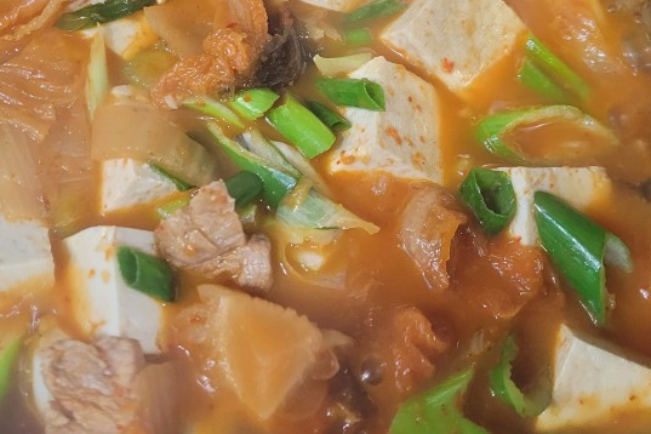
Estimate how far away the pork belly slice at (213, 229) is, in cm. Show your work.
Opposite edges: (192, 191), (267, 290)
Actual span ≈ 2.6 cm
Apparent span = √((267 - 192)² + (290 - 191)²) = 124 px
Focal length ≈ 930 px
Distance = focal length × actual span / apparent span = 930 × 2.6 / 124 = 19.5 cm
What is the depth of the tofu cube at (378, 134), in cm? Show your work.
Opposite edges: (382, 56), (382, 174)
Actual span ≈ 2.7 cm
Apparent span = 174 - 56 = 118 px
Distance = focal length × actual span / apparent span = 930 × 2.7 / 118 = 21.3 cm
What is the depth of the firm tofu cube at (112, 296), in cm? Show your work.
Opposite edges: (144, 230), (144, 353)
Actual span ≈ 2.6 cm
Apparent span = 353 - 230 = 123 px
Distance = focal length × actual span / apparent span = 930 × 2.6 / 123 = 19.7 cm
